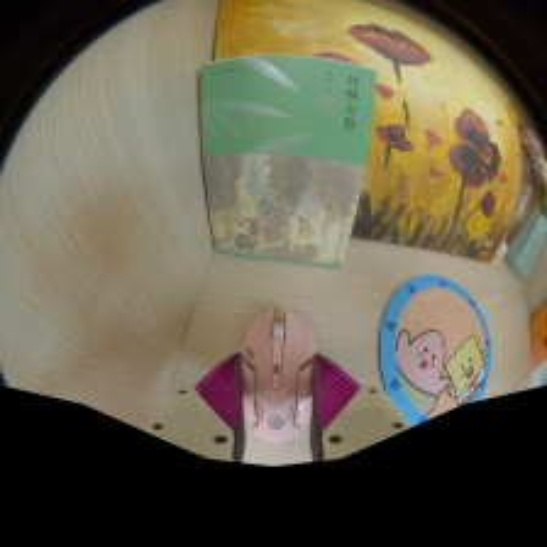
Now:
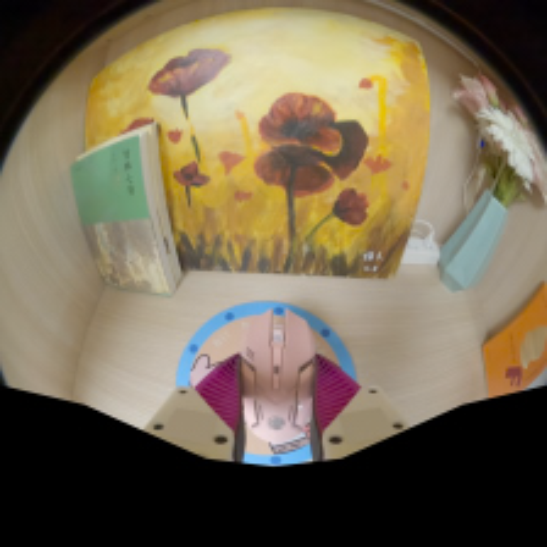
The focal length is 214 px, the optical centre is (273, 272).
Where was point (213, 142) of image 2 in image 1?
[422, 117]
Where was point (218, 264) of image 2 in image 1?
[389, 235]
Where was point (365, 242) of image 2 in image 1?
[488, 232]
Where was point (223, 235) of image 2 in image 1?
[408, 205]
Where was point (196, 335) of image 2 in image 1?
[389, 311]
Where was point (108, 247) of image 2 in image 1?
[261, 193]
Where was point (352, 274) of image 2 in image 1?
[474, 257]
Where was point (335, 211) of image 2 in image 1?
[481, 204]
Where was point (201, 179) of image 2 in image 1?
[405, 145]
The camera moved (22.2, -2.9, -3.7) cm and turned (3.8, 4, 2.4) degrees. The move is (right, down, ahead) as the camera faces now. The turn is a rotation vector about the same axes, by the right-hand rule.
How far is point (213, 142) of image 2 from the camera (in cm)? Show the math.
Same point in image 1: (422, 117)
Lens distortion: too large to triangulate
Depth ≈ 20.3 cm
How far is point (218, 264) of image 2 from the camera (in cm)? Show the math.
Same point in image 1: (389, 235)
Lens distortion: too large to triangulate
Depth ≈ 31.3 cm
